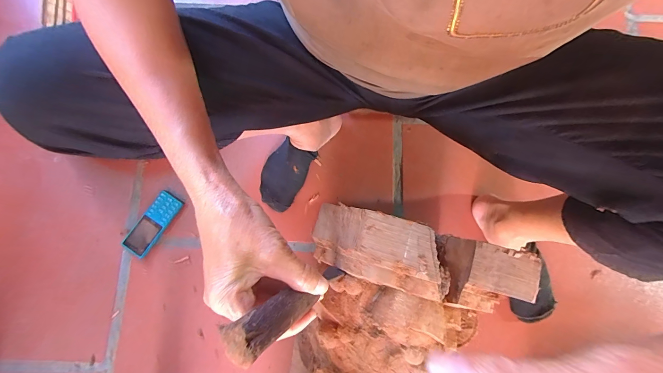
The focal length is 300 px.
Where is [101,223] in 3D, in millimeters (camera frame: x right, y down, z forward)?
(-446, 72, 575)

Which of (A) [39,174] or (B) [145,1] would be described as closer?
(B) [145,1]

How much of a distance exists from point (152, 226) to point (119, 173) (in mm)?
132

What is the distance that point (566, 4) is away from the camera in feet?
0.565

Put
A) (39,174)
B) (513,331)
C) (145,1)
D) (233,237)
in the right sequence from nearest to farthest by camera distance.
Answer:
(233,237), (145,1), (513,331), (39,174)

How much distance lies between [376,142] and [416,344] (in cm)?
41.3

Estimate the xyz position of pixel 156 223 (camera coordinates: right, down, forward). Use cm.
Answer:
(-34.7, 7.3, 58.7)

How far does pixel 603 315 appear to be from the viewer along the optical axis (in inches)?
20.94

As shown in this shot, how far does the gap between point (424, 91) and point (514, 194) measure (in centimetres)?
35.6

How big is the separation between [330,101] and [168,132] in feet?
0.734

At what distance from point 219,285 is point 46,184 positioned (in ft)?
2.018

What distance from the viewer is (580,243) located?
325 mm

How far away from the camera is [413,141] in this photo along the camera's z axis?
61.9 centimetres

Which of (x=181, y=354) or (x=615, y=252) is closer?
(x=615, y=252)

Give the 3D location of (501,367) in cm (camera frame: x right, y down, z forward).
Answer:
(5.9, 6.3, 10.3)

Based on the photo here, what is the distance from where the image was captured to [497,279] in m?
0.279

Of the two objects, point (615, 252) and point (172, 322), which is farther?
point (172, 322)

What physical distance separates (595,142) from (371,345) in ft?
0.891

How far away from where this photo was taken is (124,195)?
588 mm

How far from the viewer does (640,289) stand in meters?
0.546

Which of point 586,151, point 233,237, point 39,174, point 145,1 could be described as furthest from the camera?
point 39,174

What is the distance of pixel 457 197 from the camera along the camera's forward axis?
58.6 centimetres

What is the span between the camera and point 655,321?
1.739ft
